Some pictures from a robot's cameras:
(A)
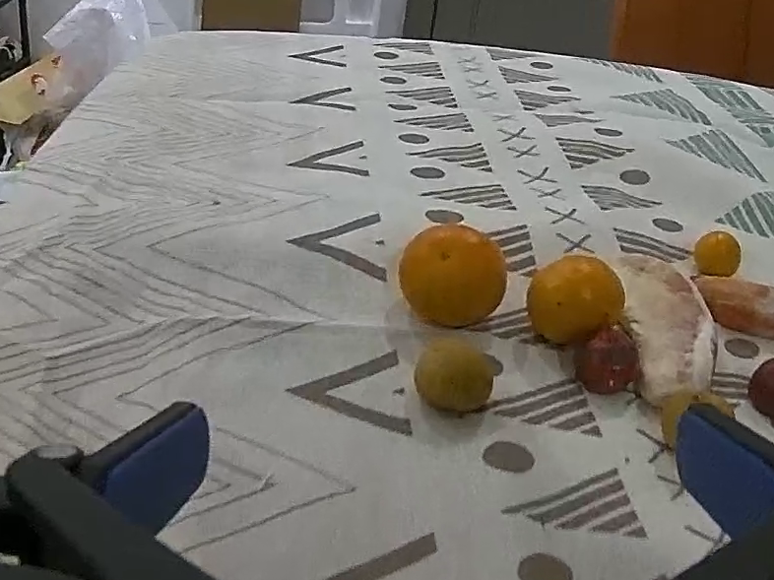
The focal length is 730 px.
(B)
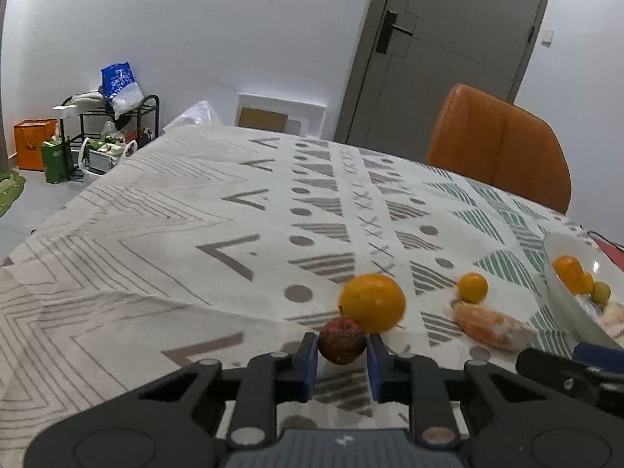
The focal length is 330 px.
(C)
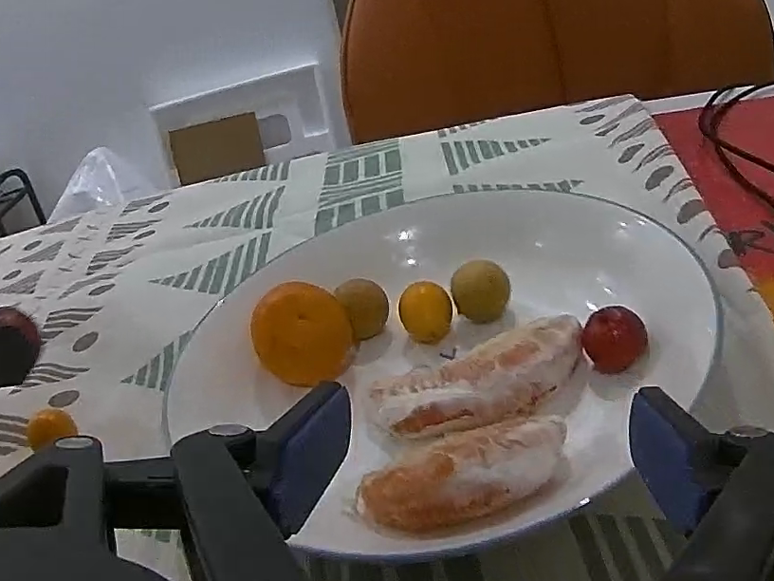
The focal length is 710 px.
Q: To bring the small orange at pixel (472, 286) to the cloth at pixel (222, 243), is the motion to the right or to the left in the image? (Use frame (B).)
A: left
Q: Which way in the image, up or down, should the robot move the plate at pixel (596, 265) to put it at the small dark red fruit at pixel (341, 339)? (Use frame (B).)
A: down
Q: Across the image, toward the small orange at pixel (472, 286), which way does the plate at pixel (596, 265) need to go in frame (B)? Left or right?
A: left
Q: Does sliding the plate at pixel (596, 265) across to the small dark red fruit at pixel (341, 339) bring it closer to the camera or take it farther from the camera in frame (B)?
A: closer
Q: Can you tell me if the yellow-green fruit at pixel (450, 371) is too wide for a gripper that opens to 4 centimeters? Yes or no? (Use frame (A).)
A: no
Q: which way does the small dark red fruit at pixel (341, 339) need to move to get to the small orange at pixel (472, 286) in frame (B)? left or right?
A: right
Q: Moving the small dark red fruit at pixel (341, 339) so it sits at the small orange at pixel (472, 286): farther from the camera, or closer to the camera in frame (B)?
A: farther
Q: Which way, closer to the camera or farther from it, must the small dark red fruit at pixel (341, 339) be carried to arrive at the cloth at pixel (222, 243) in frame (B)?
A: farther
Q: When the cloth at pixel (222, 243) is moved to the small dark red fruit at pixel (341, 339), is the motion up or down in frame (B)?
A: down
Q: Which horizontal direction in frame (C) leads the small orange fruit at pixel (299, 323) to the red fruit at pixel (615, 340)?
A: right
